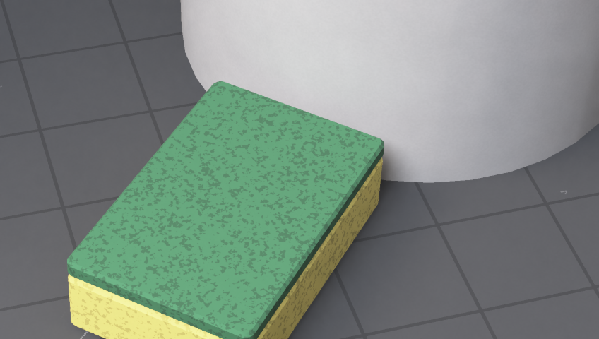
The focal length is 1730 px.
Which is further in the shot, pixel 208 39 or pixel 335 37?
pixel 208 39

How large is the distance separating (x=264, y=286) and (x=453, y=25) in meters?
0.101

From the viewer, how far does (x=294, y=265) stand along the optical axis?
51.1 cm

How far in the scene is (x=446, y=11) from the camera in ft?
1.731

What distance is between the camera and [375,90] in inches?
21.78

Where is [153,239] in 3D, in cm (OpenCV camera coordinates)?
(-4.3, 2.1, 51.6)

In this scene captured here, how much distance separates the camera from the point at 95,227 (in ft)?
1.700

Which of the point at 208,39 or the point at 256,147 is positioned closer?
the point at 256,147

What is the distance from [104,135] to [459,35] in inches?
5.19

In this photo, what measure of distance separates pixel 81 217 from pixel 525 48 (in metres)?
0.153

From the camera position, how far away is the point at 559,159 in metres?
0.592

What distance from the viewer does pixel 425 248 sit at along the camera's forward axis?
21.99 inches

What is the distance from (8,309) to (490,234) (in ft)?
0.514

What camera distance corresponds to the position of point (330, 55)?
0.549 metres

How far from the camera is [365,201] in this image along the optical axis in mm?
554

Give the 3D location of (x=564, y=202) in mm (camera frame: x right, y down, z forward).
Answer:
(88, 11, 577)

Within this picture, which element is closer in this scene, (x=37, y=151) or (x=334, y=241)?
(x=334, y=241)
